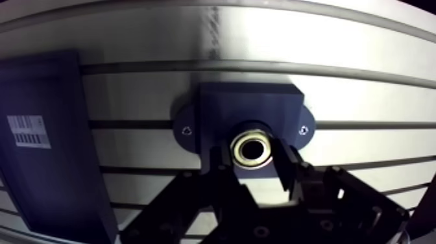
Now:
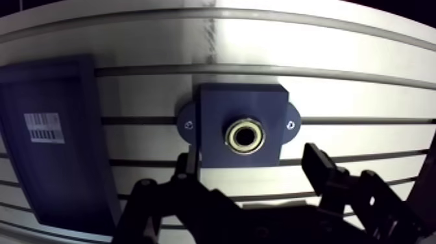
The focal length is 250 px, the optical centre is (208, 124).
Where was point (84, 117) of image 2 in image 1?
[70, 120]
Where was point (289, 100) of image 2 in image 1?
[304, 104]
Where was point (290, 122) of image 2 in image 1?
[303, 128]
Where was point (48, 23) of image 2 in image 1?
[30, 15]
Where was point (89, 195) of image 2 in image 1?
[80, 203]
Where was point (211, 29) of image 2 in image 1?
[214, 19]
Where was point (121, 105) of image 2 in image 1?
[110, 107]
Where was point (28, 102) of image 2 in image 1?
[11, 103]
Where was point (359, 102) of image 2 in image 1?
[378, 104]
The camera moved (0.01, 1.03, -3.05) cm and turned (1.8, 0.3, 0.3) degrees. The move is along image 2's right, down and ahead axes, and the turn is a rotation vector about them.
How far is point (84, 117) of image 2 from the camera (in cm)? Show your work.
Match in image 1: (70, 120)
Lens distortion: too large to triangulate
Depth ≈ 22.6 cm
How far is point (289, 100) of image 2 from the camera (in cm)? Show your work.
Match in image 1: (304, 104)
Lens distortion: too large to triangulate
Depth ≈ 23.0 cm
